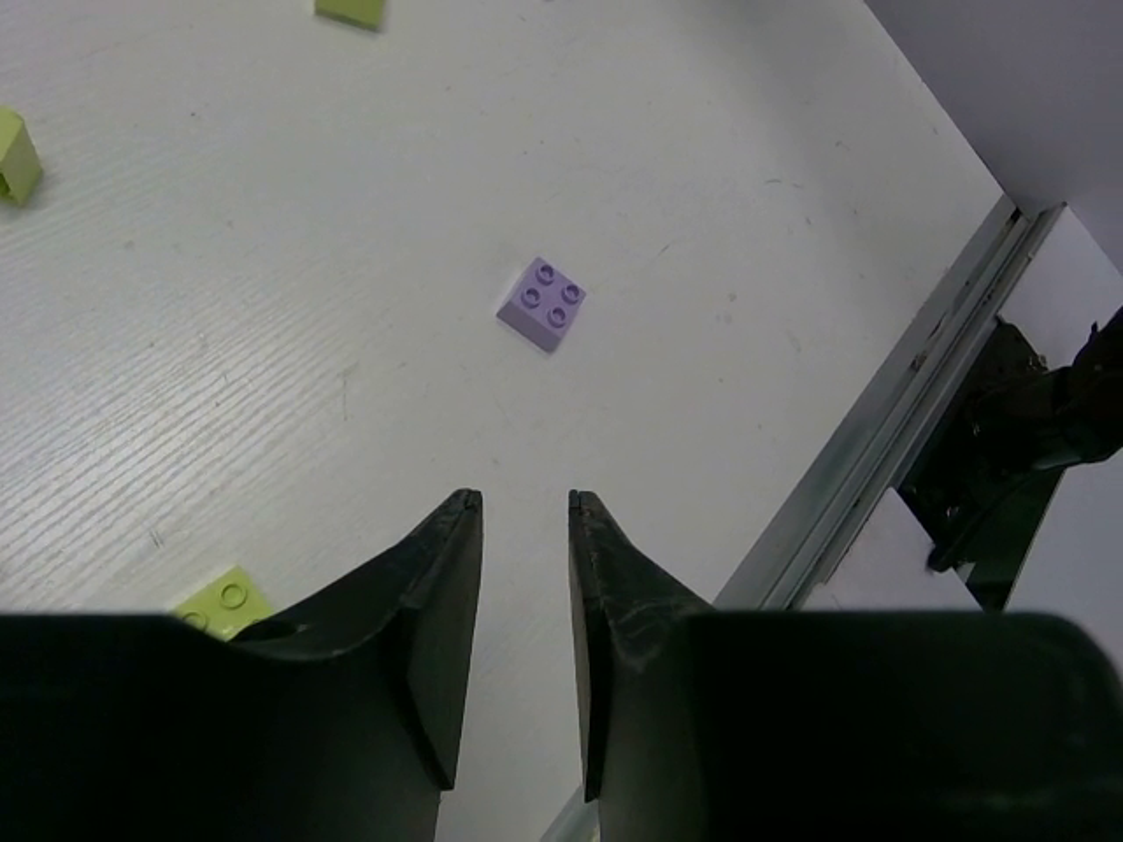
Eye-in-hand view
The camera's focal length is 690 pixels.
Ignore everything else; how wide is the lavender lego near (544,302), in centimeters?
3.3 centimeters
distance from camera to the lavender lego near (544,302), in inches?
13.4 inches
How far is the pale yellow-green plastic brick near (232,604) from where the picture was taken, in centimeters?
24.9 centimeters
